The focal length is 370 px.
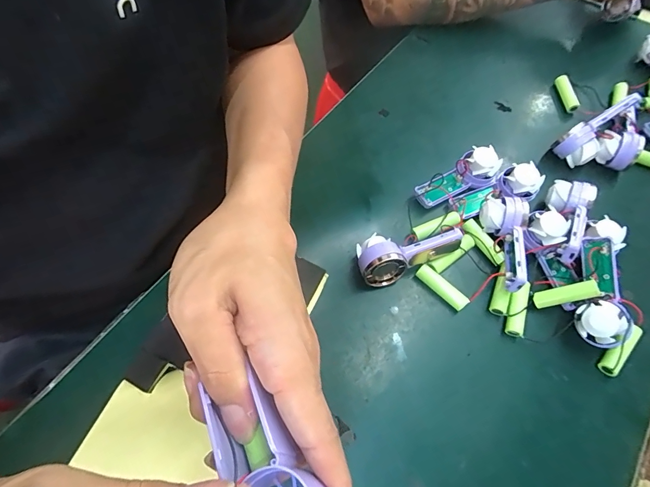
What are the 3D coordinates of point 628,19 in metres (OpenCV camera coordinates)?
(0.463, -0.342, 0.539)

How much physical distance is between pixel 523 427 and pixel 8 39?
1.361 feet

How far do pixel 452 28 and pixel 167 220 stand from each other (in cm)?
46.1

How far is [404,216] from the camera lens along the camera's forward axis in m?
0.370

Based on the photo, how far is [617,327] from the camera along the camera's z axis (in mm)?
281

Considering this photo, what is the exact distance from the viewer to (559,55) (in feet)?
1.726

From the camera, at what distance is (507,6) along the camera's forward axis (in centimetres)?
49.1

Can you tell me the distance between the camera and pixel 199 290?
0.564ft

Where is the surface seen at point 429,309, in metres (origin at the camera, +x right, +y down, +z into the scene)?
(0.095, 0.059, 0.334)

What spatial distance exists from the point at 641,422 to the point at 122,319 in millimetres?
437

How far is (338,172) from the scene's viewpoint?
0.393 meters

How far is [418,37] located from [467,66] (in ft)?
0.257

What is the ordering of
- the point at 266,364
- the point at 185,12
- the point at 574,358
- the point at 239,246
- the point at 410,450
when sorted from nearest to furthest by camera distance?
1. the point at 266,364
2. the point at 239,246
3. the point at 185,12
4. the point at 410,450
5. the point at 574,358

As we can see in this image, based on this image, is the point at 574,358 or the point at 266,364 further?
the point at 574,358

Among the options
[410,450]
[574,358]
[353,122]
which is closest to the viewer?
[410,450]

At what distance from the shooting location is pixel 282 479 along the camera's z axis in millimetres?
178

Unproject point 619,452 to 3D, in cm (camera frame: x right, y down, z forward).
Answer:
(23.1, 16.4, 28.7)

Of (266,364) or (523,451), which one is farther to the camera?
(523,451)

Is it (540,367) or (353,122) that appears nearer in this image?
(540,367)

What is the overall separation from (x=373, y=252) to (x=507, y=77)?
35.0 centimetres

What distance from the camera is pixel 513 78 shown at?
0.481 meters

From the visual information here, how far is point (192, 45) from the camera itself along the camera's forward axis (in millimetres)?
257

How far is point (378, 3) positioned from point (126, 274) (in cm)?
45.2
